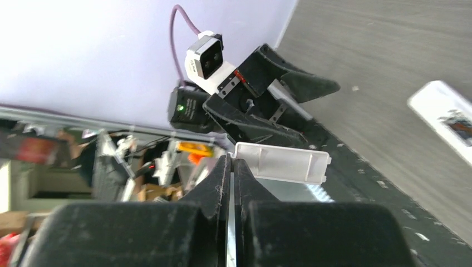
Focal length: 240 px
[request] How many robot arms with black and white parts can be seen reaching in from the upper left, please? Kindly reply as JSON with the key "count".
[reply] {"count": 1}
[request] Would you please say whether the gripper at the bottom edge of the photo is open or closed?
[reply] The gripper appears to be closed, as its two fingers meet in the middle.
[request] open gripper how much for the item at <281, 162>?
[reply] ~2.1 centimeters
[request] Guess the length of the item at <281, 162>.
[reply] ~5.3 centimeters
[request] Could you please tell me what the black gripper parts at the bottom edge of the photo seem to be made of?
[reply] They seem to be made of black plastic.
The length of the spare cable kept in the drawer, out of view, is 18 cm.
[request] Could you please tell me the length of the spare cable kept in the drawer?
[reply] The spare cable is 18 cm long.
